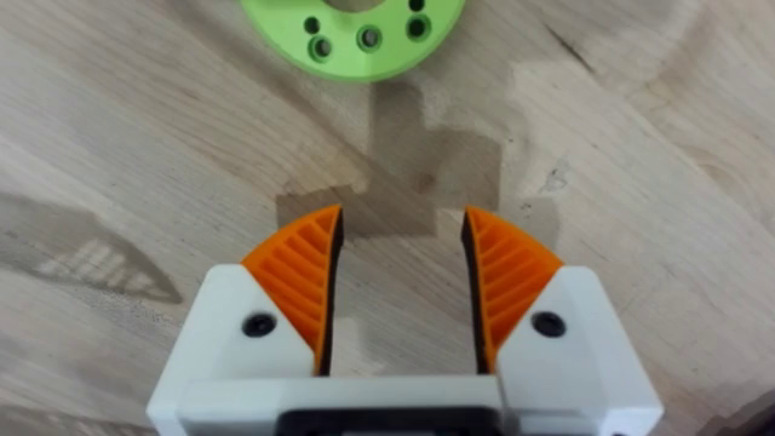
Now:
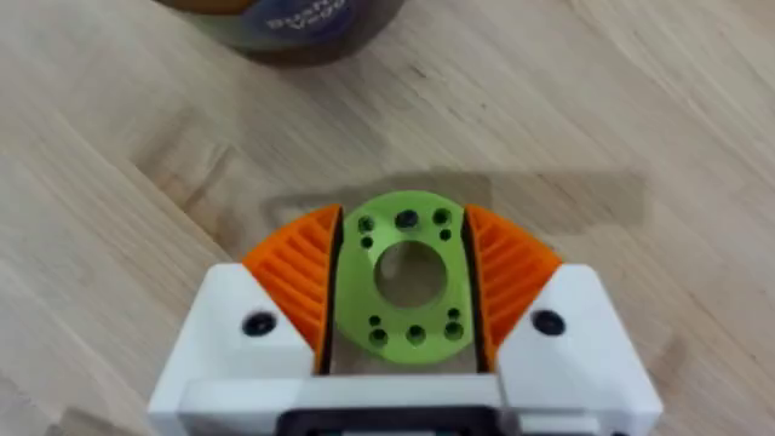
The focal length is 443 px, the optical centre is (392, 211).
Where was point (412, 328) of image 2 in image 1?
[366, 33]
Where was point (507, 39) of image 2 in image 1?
out of view
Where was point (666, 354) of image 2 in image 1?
[688, 38]
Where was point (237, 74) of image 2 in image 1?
out of view
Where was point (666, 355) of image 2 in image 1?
[688, 40]
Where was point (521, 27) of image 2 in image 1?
out of view
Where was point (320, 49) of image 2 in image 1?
out of view
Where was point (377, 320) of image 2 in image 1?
[318, 26]
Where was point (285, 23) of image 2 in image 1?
out of view
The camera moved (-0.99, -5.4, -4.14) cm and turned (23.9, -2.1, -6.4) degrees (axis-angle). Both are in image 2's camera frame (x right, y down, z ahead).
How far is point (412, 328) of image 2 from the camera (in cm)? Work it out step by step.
Same point in image 1: (366, 33)
Lens distortion: small
Corrected for the turn = (366, 33) rotated by (-23.9, 2.1, 6.4) degrees = (392, 226)
Shift in y = 226 - 328 = -102 px
Pixels from centre = 226 - 211 = 15 px
Depth = (focal length * move down - pixels from centre * move ahead) / shift = (443 * (-5.4) - 15 * (-4.14)) / (-102) = (-2392.2 - (-62.1)) / (-102) = -2330.1 / (-102) = 22.8 cm
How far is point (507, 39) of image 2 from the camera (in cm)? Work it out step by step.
Same point in image 1: out of view, so can't triangulate
Depth by eye: about 24.2 cm
